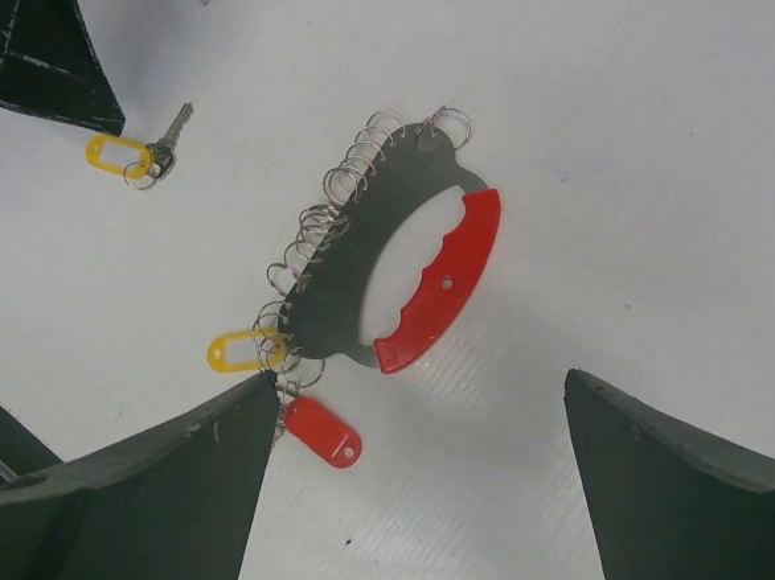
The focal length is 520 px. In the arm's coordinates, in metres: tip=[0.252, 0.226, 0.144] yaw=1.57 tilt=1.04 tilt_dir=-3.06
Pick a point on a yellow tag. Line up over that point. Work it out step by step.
Yellow tag: pixel (93, 155)
Going straight down, the gripper lands at: (457, 393)
Gap right in the image ≈ -0.231 m
Gap up in the image ≈ 0.152 m
Image right, in the arm's axes = (cos(yaw), sin(yaw)) = (cos(1.57), sin(1.57)) = (0.001, 1.000)
Image up, in the arm's axes = (-sin(yaw), cos(yaw)) = (-1.000, 0.001)
Move = gap right · image right + gap up · image up = -0.231 · (0.001, 1.000) + 0.152 · (-1.000, 0.001) = (-0.152, -0.231) m
Target = tip + move = (0.252, 0.226) + (-0.152, -0.231) = (0.100, -0.005) m
Length of the move = √((-0.152)² + (-0.231)²) = 0.277 m
Lined up before moving (within 0.02 m)? 0.277 ≥ 0.02, so no
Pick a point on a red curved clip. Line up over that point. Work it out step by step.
Red curved clip: pixel (447, 283)
Going straight down, the gripper lands at: (457, 393)
Gap right in the image ≈ -0.004 m
Gap up in the image ≈ 0.060 m
Image right, in the arm's axes = (cos(yaw), sin(yaw)) = (cos(1.57), sin(1.57)) = (0.001, 1.000)
Image up, in the arm's axes = (-sin(yaw), cos(yaw)) = (-1.000, 0.001)
Move = gap right · image right + gap up · image up = -0.004 · (0.001, 1.000) + 0.060 · (-1.000, 0.001) = (-0.060, -0.004) m
Target = tip + move = (0.252, 0.226) + (-0.060, -0.004) = (0.192, 0.222) m
Length of the move = √((-0.060)² + (-0.004)²) = 0.060 m
Lined up before moving (within 0.02 m)? 0.060 ≥ 0.02, so no
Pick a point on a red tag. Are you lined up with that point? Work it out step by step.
Red tag: pixel (310, 422)
Going straight down, the gripper lands at: (457, 393)
Gap right in the image ≈ -0.080 m
Gap up in the image ≈ -0.016 m
Image right, in the arm's axes = (cos(yaw), sin(yaw)) = (cos(1.57), sin(1.57)) = (0.001, 1.000)
Image up, in the arm's axes = (-sin(yaw), cos(yaw)) = (-1.000, 0.001)
Move = gap right · image right + gap up · image up = -0.080 · (0.001, 1.000) + (-0.016) · (-1.000, 0.001) = (0.016, -0.080) m
Target = tip + move = (0.252, 0.226) + (0.016, -0.080) = (0.268, 0.146) m
Length of the move = √(0.016² + (-0.080)²) = 0.082 m
Lined up (within 0.02 m)? 0.082 ≥ 0.02, so no
